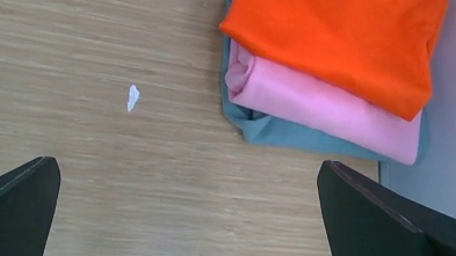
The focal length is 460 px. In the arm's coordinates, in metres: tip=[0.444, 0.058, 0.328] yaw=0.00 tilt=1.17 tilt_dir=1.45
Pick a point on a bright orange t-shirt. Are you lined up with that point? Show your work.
Bright orange t-shirt: pixel (347, 12)
Going straight down, the gripper lands at: (102, 218)
Offset right in the image: about 0.220 m
Offset up in the image: about 0.202 m
Image right, in the arm's axes = (cos(yaw), sin(yaw)) = (cos(0.00), sin(0.00)) = (1.000, 0.000)
Image up, in the arm's axes = (-sin(yaw), cos(yaw)) = (0.000, 1.000)
Move = offset right * image right + offset up * image up = 0.220 * (1.000, 0.000) + 0.202 * (0.000, 1.000) = (0.220, 0.202) m
Goal = tip + move = (0.444, 0.058) + (0.220, 0.202) = (0.664, 0.260) m
Distance to move = sqrt(0.220^2 + 0.202^2) = 0.299 m
Lined up (within 0.02 m)? 0.299 >= 0.02, so no
